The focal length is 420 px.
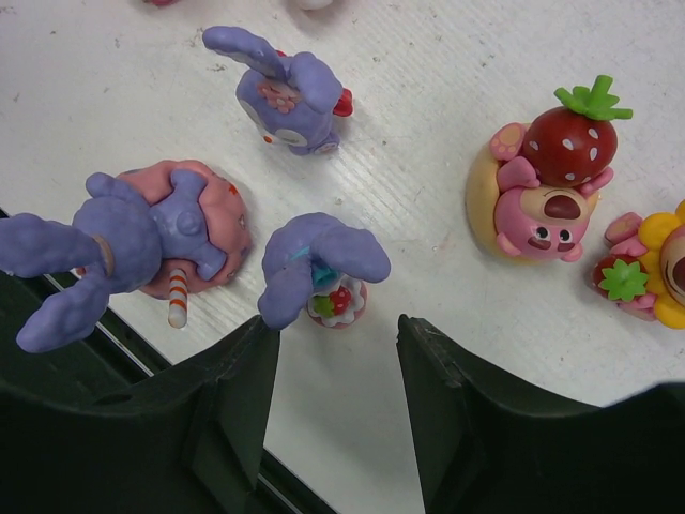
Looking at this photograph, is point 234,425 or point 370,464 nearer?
point 234,425

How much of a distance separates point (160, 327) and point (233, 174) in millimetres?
78

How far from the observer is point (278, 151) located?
0.193 meters

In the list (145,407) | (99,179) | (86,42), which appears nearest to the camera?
(145,407)

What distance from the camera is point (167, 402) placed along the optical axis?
2.80 inches

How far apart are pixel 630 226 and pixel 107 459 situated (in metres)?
0.209

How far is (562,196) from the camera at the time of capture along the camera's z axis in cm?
15.9

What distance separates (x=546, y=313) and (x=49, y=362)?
0.759 ft

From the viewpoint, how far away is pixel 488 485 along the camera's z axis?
2.40 inches

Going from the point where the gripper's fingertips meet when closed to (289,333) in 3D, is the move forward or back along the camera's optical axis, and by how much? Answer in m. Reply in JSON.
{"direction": "forward", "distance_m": 0.045}

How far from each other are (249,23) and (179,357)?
15.6cm

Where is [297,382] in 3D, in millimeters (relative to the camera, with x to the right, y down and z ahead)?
(-20, 59, 195)

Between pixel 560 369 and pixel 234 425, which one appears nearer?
pixel 234 425

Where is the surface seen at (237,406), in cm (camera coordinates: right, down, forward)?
(-2.3, 3.4, 9.5)

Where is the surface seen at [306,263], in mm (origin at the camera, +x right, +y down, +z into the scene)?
(-10, 2, 123)

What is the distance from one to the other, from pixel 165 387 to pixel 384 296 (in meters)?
0.127

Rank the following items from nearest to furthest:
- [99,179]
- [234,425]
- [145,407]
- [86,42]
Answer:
[145,407] < [234,425] < [99,179] < [86,42]

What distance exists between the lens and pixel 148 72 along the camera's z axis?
0.623ft

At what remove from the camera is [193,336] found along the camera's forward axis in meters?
0.193

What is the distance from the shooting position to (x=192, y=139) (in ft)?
0.627

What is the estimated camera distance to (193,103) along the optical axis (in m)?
0.191

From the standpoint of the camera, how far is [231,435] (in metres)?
0.092

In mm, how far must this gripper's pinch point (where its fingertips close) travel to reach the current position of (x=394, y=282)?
54

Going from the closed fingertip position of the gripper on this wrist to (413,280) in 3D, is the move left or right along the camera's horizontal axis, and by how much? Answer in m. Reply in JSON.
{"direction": "right", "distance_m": 0.037}

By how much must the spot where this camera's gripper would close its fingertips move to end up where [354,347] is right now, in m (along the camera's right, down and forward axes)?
(0.010, 0.024, 0.046)

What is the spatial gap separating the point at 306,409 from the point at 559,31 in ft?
0.698

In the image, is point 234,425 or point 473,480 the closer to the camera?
point 473,480
